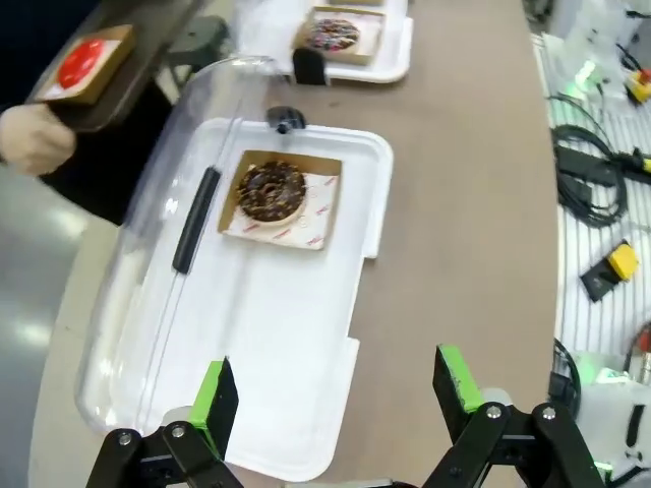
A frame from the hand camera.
Width-wise, the chocolate donut located at (272, 190) comes in at 3in.
The picture puts the cardboard box located at (89, 90) at a depth of 13in.
The estimated width of the donut carton located at (306, 231) is 6in.
